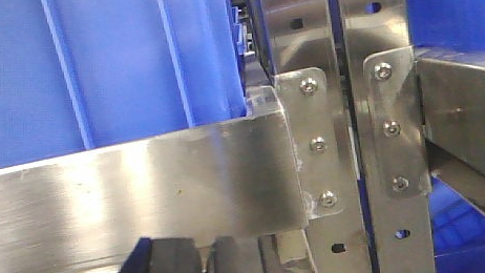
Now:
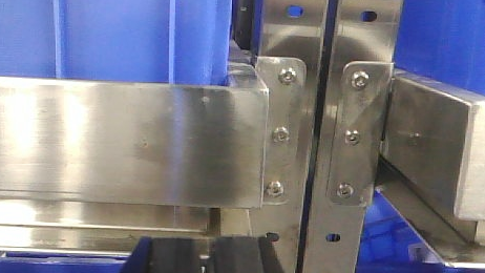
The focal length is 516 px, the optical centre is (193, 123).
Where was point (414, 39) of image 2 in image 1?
[432, 14]
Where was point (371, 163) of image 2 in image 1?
[419, 150]
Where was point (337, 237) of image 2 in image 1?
[407, 233]
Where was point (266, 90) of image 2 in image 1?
[281, 111]
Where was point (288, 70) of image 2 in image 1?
[307, 81]
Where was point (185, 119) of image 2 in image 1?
[212, 157]
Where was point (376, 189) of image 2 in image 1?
[432, 175]
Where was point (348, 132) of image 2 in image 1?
[386, 125]
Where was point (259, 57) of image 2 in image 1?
[276, 75]
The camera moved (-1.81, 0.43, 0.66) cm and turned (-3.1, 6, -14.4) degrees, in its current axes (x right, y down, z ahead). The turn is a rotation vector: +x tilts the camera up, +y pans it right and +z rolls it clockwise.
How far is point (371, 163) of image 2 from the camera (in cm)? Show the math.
In image 1: (419, 150)
Lens distortion: small
With the camera's turn undone = (419, 150) rotated by (3.1, -6, 14.4) degrees = (347, 168)
Shift in x = 347 - 371 = -24 px
Pixels from centre = 347 - 193 = 154 px
Depth = (focal length * move right - pixels from centre * move ahead) / shift = (516 * (-1.81) - 154 * 0.66) / (-24) = (-933.96 - 101.64) / (-24) = -1035.6 / (-24) = 43.1 cm
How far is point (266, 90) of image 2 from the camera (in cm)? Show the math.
In image 1: (281, 111)
Lens distortion: small
With the camera's turn undone = (281, 111) rotated by (3.1, -6, 14.4) degrees = (231, 99)
Shift in x = 231 - 266 = -35 px
Pixels from centre = 231 - 193 = 38 px
Depth = (focal length * move right - pixels from centre * move ahead) / shift = (516 * (-1.81) - 38 * 0.66) / (-35) = (-933.96 - 25.08) / (-35) = -959.04 / (-35) = 27.4 cm
